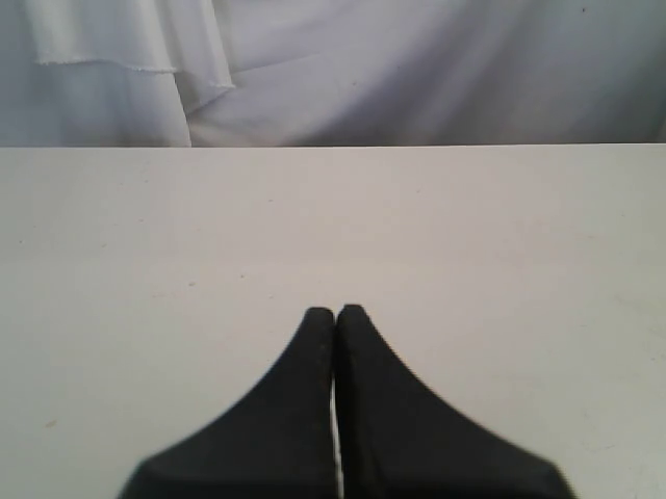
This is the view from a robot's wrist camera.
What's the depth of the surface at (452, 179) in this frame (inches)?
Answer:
approximately 23.7 inches
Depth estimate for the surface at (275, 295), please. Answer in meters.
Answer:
approximately 0.428 meters
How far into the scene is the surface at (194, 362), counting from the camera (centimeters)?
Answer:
approximately 36.7 centimeters
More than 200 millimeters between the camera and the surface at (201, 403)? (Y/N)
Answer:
Y
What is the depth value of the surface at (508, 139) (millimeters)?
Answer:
approximately 897 millimeters
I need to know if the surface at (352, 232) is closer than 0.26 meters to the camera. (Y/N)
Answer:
N
